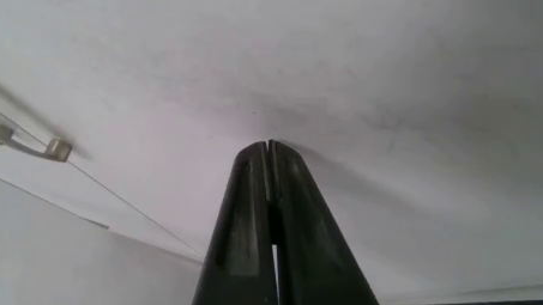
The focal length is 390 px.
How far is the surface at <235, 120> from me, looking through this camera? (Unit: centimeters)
Around 14.3 centimeters.
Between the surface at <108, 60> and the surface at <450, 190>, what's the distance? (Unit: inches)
They're about 4.9 inches apart.
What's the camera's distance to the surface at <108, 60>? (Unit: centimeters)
Its depth is about 13.2 centimeters.
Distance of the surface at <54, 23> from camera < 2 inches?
No
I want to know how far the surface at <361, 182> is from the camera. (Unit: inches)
6.2 inches or so.
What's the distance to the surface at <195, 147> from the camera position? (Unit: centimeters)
Estimated at 18.2 centimeters.
